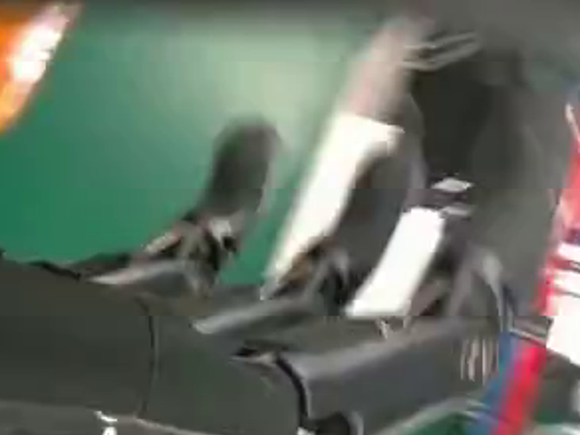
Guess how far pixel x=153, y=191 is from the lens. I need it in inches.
approximately 23.9 in
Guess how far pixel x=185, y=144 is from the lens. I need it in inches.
approximately 24.5 in
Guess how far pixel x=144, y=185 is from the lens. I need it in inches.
approximately 23.5 in
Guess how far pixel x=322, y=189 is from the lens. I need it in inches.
approximately 33.9 in
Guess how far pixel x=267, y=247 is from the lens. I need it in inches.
approximately 30.6 in
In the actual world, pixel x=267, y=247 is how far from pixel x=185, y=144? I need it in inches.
approximately 7.1 in
